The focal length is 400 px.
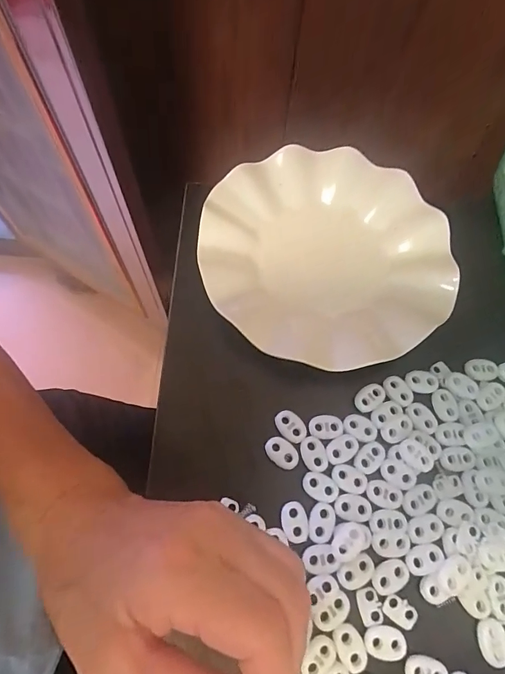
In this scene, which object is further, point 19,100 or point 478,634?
point 19,100

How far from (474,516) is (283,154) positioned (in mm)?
291

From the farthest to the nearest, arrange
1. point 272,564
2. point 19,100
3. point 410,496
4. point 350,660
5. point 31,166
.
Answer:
point 31,166 → point 19,100 → point 410,496 → point 350,660 → point 272,564

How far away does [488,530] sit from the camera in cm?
24.1

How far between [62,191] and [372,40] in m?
0.53

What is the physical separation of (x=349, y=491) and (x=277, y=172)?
24.2 cm

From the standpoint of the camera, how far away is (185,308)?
28.9cm

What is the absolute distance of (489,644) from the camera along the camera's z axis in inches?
8.70

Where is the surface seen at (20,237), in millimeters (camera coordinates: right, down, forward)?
(-597, -256, 1033)

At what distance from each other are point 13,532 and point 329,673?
0.578 ft

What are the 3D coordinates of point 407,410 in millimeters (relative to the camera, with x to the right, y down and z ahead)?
(104, 49, 269)

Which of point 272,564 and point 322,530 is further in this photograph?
point 322,530

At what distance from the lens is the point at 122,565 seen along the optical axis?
15.1cm

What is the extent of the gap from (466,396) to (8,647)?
34.4 centimetres

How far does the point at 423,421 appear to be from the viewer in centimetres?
26.8

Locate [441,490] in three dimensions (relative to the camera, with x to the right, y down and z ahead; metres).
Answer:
(0.118, 0.096, 0.251)

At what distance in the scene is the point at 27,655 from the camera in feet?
0.91

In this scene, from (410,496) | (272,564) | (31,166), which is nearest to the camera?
(272,564)

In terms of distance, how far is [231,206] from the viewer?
12.24 inches

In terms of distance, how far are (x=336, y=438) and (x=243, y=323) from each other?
0.10 meters

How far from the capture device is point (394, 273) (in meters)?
0.31

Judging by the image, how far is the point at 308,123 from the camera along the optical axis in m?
0.43

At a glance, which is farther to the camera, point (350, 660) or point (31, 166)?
point (31, 166)
